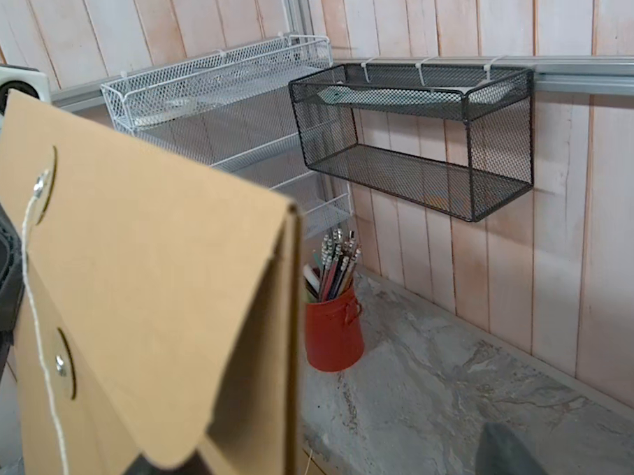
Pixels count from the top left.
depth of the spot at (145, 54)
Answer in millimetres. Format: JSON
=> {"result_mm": 720}
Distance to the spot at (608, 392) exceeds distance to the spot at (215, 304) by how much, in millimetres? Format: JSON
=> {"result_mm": 545}
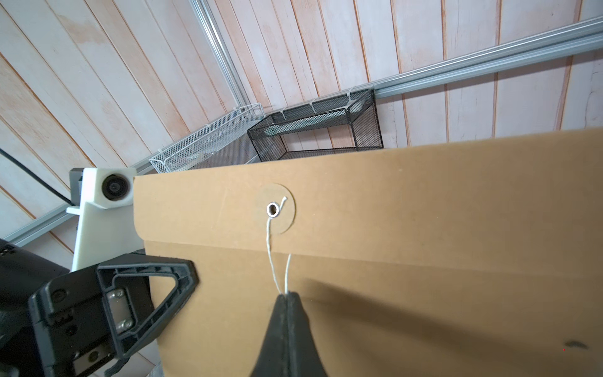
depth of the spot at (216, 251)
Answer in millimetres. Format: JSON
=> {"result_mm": 127}
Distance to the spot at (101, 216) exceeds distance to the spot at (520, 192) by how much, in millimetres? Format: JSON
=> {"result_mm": 105}
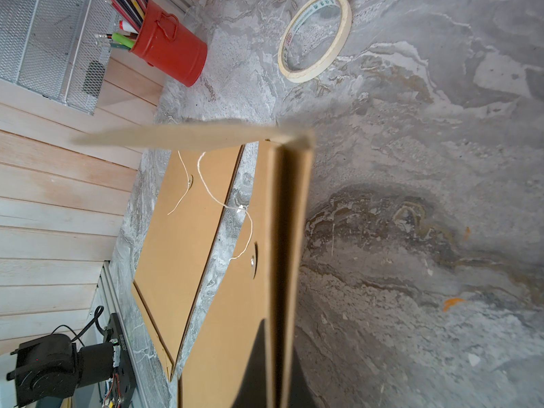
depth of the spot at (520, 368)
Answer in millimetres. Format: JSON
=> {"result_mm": 117}
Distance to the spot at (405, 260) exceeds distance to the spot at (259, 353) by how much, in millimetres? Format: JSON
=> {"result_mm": 85}
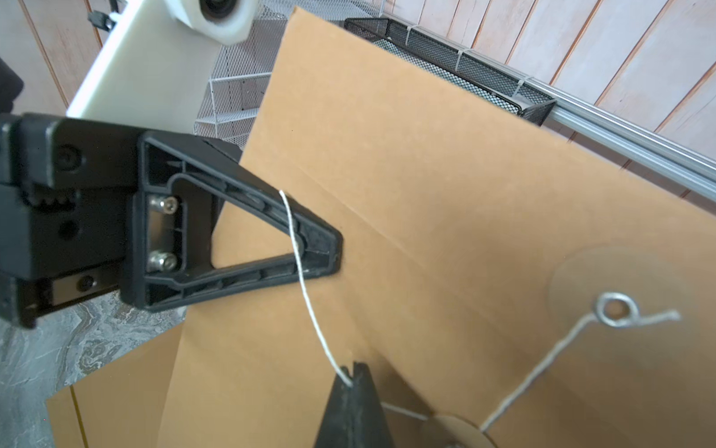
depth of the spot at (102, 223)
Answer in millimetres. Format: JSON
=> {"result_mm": 104}
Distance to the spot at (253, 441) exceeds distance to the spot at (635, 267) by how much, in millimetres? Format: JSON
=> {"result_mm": 73}
